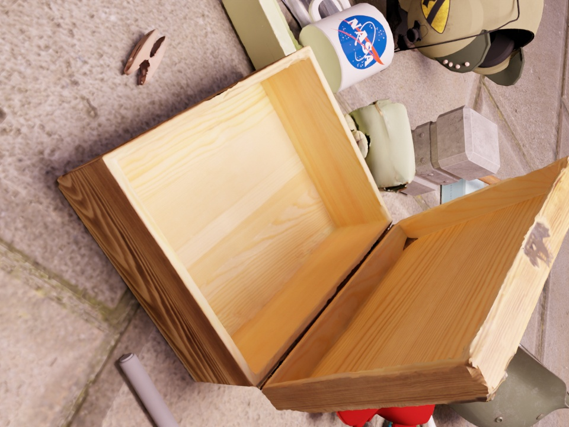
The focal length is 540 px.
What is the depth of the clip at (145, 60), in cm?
52.9
